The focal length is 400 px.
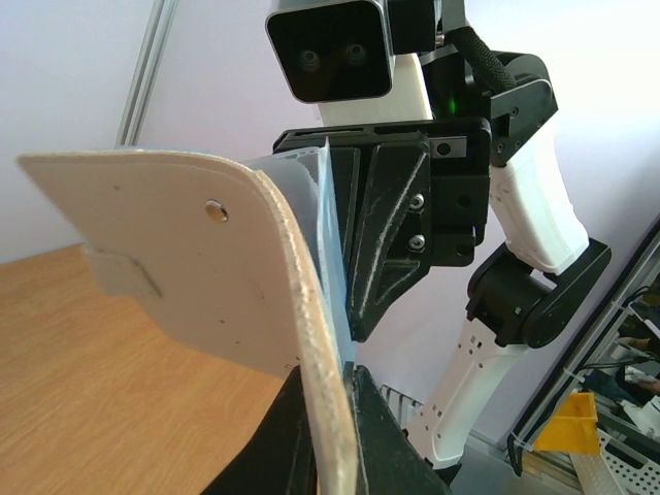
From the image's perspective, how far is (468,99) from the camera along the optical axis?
9.92 inches

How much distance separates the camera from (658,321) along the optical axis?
2.105 feet

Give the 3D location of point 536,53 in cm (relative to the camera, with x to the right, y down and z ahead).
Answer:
(34.9, -31.9, 66.5)

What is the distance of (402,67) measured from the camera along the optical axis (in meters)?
0.162

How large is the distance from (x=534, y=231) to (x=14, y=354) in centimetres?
67.7

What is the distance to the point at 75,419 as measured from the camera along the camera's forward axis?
0.515m

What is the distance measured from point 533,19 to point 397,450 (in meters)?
0.790

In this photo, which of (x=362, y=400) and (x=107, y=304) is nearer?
(x=362, y=400)

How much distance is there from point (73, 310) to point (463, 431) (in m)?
0.644

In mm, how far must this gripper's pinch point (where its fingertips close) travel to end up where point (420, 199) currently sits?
86

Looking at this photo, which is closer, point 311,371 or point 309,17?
point 311,371

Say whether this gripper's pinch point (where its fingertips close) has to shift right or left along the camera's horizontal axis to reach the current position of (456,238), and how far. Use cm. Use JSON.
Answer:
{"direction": "right", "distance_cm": 5.9}

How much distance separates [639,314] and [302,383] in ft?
2.629

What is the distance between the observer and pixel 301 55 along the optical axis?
151mm

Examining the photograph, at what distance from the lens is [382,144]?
16.1 cm

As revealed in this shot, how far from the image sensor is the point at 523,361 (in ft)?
2.604

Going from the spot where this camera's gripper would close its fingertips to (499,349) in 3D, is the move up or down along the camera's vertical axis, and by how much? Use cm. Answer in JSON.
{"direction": "down", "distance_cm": 7.6}

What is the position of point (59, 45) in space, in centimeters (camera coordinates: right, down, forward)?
(-42.7, -31.7, 63.8)

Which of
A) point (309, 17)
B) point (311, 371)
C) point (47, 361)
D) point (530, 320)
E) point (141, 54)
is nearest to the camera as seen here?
point (311, 371)

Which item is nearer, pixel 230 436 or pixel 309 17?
pixel 309 17

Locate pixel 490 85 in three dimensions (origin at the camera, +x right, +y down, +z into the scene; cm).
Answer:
(10.0, -9.8, 24.5)

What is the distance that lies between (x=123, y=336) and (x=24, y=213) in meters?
0.293

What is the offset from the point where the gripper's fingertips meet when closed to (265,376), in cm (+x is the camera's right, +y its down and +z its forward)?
(-11.4, 21.0, 64.8)

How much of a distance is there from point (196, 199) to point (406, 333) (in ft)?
2.584

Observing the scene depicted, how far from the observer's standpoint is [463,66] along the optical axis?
0.245 m

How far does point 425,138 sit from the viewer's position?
0.160 m

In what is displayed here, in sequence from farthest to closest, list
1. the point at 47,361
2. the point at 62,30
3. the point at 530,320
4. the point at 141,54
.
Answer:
the point at 141,54
the point at 62,30
the point at 47,361
the point at 530,320
